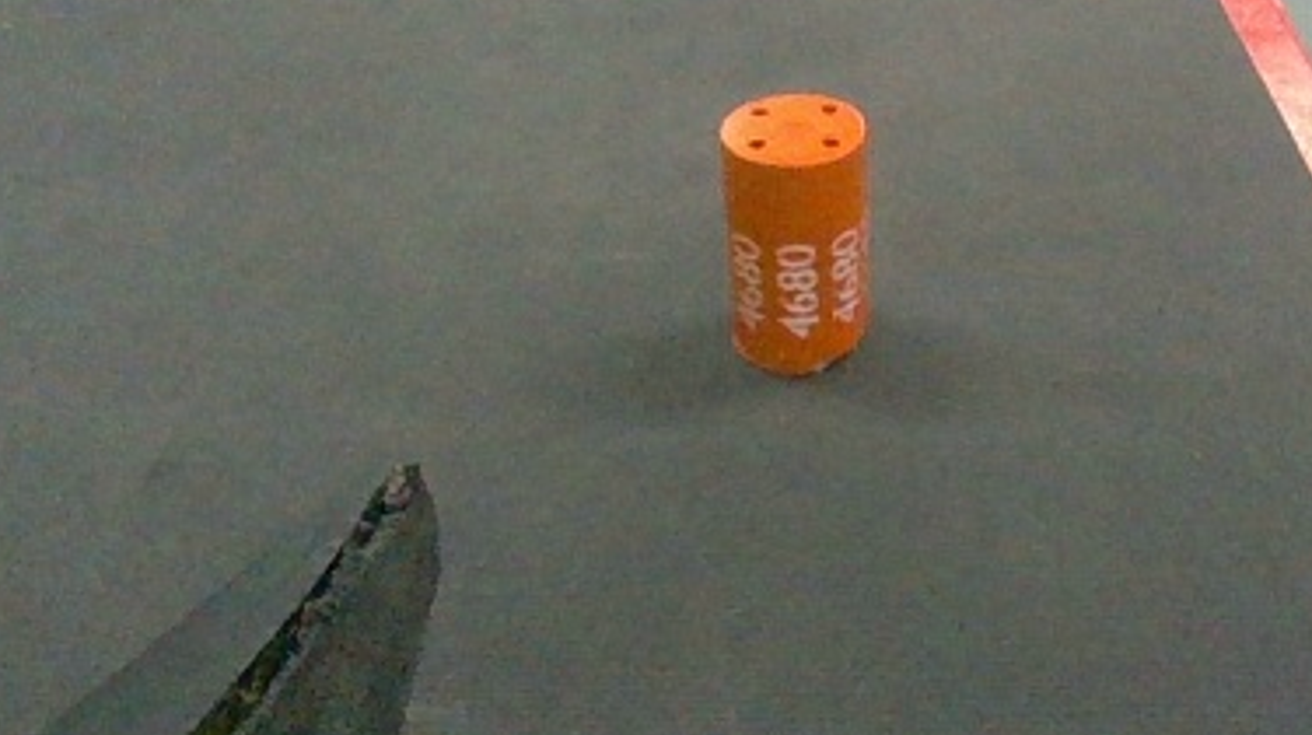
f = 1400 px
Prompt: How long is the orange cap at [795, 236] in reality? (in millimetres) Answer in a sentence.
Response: The actual length of the orange cap at [795, 236] is close to 89 mm.

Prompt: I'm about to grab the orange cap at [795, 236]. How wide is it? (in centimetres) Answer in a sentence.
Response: Measured across, the orange cap at [795, 236] comes to 4.3 cm.

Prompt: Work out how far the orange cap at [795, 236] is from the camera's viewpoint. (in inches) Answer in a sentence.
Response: From the lens, the orange cap at [795, 236] is about 16.4 in away.

